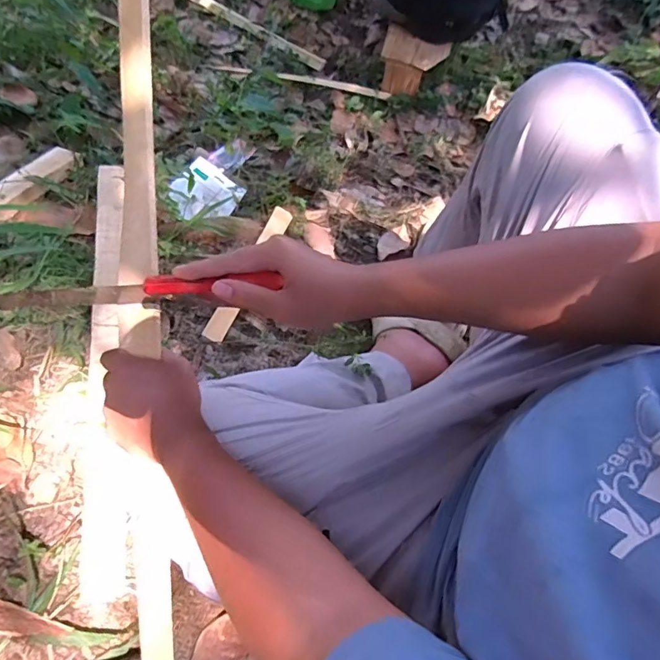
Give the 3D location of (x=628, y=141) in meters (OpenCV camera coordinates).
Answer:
(0.293, -0.187, 0.501)

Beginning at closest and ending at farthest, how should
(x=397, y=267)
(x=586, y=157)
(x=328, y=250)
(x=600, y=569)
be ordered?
(x=600, y=569)
(x=397, y=267)
(x=586, y=157)
(x=328, y=250)

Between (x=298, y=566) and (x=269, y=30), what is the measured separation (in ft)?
5.628

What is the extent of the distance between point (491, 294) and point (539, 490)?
16.8 centimetres

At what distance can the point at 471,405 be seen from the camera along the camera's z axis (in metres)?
0.488

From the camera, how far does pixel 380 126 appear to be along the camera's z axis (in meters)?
1.441

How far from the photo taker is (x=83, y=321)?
70.9 cm

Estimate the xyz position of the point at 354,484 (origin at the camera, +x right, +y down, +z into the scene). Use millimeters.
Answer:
(22, 152, 485)

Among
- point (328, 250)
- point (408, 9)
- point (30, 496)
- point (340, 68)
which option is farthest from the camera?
point (340, 68)

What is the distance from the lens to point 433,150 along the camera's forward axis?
1.376 m

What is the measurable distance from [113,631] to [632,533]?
1.904 ft

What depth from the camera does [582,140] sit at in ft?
1.687

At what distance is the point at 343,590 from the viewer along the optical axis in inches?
13.81

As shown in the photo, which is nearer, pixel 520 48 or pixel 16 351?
pixel 16 351

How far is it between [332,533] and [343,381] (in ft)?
0.874

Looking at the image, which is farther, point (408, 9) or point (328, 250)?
point (408, 9)

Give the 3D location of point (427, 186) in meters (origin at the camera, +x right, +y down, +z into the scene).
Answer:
(0.247, -0.372, 1.273)

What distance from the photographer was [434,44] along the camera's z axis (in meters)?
1.404

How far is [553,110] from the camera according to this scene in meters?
0.533

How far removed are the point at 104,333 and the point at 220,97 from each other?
87.3 cm

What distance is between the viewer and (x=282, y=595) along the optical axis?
13.42 inches

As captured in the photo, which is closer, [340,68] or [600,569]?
[600,569]

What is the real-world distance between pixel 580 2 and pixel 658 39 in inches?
11.31
